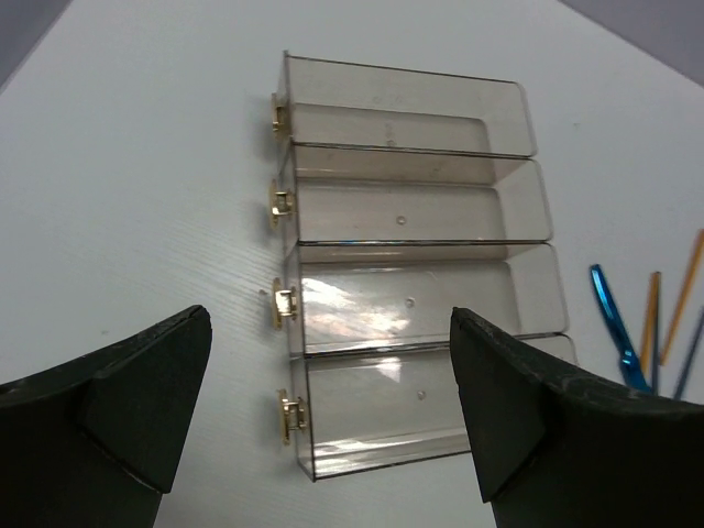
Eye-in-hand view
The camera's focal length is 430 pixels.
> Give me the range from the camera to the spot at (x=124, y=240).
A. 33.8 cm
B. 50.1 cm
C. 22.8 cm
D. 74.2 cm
A.
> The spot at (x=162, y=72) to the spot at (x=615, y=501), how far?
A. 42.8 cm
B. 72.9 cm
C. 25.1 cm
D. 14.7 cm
A.
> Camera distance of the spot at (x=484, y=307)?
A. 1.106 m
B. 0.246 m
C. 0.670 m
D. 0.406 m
D.
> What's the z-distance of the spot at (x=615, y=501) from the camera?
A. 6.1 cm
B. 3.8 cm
A.
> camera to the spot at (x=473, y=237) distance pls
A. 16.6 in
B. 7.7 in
A.
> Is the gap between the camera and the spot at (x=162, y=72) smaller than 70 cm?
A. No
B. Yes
B.
